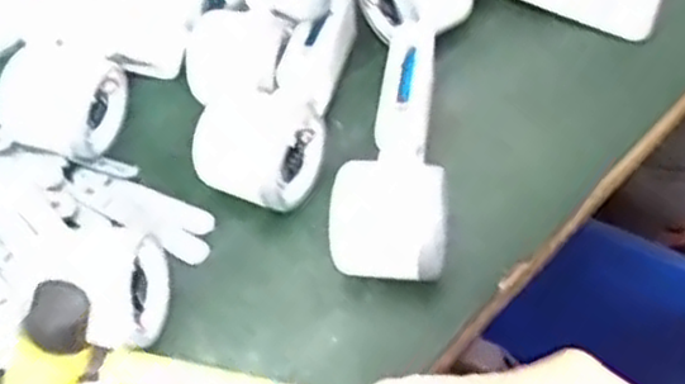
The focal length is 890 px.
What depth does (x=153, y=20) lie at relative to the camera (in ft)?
1.875

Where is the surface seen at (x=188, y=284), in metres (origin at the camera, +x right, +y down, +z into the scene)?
(-0.082, 0.049, 0.483)

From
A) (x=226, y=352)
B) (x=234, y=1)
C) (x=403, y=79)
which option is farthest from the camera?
(x=234, y=1)

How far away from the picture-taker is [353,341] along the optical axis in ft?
1.494

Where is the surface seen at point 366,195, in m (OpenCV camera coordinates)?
(0.012, 0.002, 0.451)

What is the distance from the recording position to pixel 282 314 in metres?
0.457

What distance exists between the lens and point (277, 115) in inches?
19.47

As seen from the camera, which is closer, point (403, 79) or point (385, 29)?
point (403, 79)

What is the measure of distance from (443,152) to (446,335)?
0.110m

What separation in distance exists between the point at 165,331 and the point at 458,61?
0.245 meters

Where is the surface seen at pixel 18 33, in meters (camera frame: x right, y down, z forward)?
(-0.215, -0.105, 0.600)

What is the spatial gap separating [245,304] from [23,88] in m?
0.209

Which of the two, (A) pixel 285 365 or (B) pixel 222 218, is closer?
(A) pixel 285 365

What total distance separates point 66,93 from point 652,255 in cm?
58.0

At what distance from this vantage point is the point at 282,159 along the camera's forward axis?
18.87 inches

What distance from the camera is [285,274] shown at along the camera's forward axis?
48.0 centimetres

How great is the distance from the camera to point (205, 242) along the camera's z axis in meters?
0.496

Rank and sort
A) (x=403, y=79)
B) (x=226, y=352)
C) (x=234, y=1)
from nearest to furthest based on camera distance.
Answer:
(x=226, y=352) < (x=403, y=79) < (x=234, y=1)

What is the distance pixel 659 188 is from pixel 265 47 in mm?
577

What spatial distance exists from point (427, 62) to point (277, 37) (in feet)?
0.295

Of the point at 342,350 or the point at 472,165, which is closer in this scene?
the point at 342,350

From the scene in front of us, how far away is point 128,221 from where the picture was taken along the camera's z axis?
50.6 cm

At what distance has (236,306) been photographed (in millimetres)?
475
